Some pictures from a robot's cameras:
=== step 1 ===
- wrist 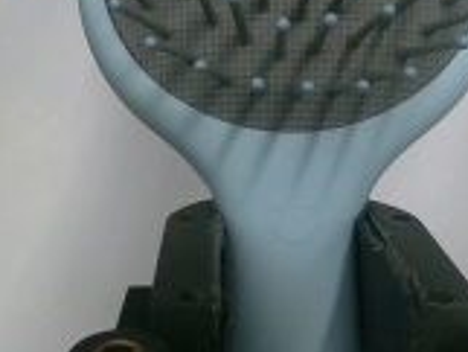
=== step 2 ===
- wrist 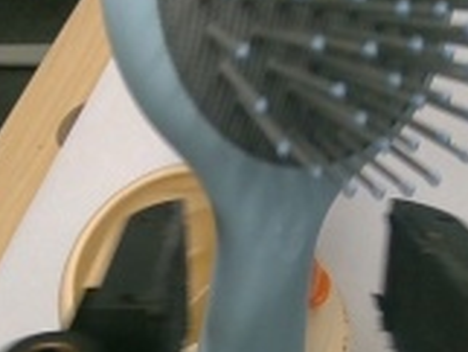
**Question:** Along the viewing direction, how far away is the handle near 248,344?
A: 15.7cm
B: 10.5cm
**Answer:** B

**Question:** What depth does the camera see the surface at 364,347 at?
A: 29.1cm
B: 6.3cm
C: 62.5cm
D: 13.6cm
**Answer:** A

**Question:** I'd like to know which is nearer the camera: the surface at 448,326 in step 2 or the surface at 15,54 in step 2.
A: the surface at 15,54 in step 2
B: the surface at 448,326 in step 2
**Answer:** B

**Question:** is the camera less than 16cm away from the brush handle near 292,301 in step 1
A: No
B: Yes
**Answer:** B

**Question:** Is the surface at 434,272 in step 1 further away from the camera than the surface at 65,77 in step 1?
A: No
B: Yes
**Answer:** A

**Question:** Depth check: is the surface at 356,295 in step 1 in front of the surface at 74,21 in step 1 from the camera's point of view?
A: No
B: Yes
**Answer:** B

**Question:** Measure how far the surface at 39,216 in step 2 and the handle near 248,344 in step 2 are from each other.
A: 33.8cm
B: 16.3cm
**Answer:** A

